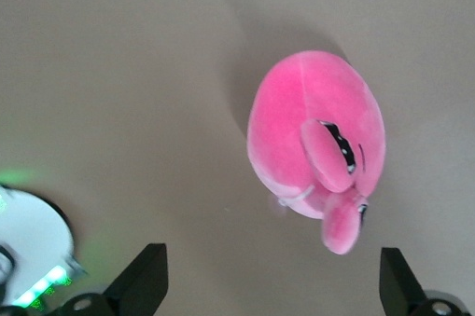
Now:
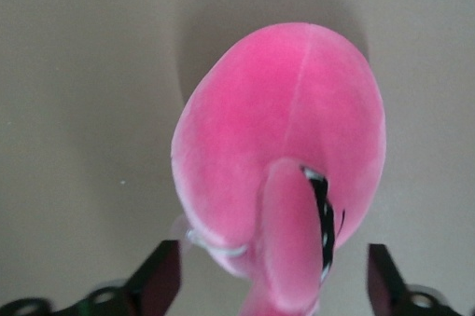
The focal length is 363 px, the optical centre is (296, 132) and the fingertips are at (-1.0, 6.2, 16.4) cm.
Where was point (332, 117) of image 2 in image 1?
[329, 95]
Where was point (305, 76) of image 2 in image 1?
[305, 80]
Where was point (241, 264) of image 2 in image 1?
[313, 198]
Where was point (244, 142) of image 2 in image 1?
[287, 128]
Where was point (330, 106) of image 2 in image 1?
[325, 90]
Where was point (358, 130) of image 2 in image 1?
[348, 96]
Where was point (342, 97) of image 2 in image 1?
[330, 83]
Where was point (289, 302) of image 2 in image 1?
[334, 181]
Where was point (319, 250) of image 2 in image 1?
[341, 154]
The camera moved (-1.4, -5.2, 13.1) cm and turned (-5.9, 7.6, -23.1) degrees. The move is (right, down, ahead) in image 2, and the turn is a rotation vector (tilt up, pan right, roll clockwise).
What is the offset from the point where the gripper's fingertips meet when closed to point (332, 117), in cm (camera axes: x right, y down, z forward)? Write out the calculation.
Same point in image 1: (329, 95)
Lens distortion: small
Without the rotation = (329, 95) rotated by (5.9, -7.6, 23.1) degrees = (302, 65)
Disparity in y = 65 - 117 = -52 px
Pixels from centre = 65 - 132 = -67 px
Depth = (focal length * move down - pixels from centre * move ahead) / disparity = (363 * (-5.2) - (-67) * 13.1) / (-52) = (-1887.6 - (-877.7)) / (-52) = -1009.9 / (-52) = 19.4 cm
Right of the camera = (x - centre x) * depth / focal length = (332 - 296) * 19.4 / 363 = 1.9 cm
Down from the camera = (y - centre y) * depth / focal length = (117 - 132) * 19.4 / 363 = -0.8 cm
From the fingertips = (right, down, depth) - fingertips = (1.9, -0.8, 19.4) - (-1.0, 6.2, 16.4) = (2.9, -7.0, 3.0) cm
Between the fingers? no
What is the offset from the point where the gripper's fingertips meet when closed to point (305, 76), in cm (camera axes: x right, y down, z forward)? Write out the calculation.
Same point in image 1: (305, 80)
Lens distortion: small
Without the rotation = (305, 80) rotated by (5.9, -7.6, 23.1) degrees = (285, 40)
Disparity in y = 40 - 76 = -36 px
Pixels from centre = 40 - 132 = -92 px
Depth = (focal length * move down - pixels from centre * move ahead) / disparity = (363 * (-5.2) - (-92) * 13.1) / (-36) = (-1887.6 - (-1205.2)) / (-36) = -682.4 / (-36) = 19.0 cm
Right of the camera = (x - centre x) * depth / focal length = (305 - 296) * 19.0 / 363 = 0.5 cm
Down from the camera = (y - centre y) * depth / focal length = (76 - 132) * 19.0 / 363 = -2.9 cm
From the fingertips = (right, down, depth) - fingertips = (0.5, -2.9, 19.0) - (-1.0, 6.2, 16.4) = (1.5, -9.1, 2.6) cm
Between the fingers? no
